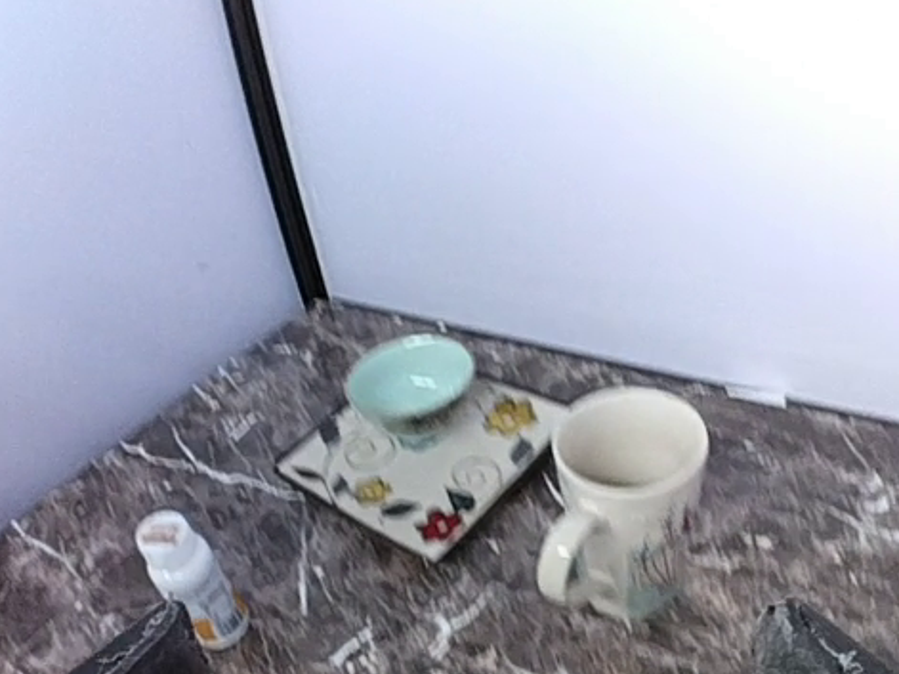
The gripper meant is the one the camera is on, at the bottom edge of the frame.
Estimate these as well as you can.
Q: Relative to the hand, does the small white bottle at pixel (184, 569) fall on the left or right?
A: That's left.
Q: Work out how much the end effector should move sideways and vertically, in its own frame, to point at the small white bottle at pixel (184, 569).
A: It's 20.0 cm left and 23.6 cm down.
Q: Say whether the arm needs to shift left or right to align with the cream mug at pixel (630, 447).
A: Confirmed: right.
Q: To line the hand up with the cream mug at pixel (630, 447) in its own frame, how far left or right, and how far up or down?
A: Shift 9.7 cm right and 16.6 cm down.
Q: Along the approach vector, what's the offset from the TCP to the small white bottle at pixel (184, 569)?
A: The small white bottle at pixel (184, 569): 21.5 cm.
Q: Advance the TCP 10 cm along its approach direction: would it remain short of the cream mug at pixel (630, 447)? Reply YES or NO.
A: YES
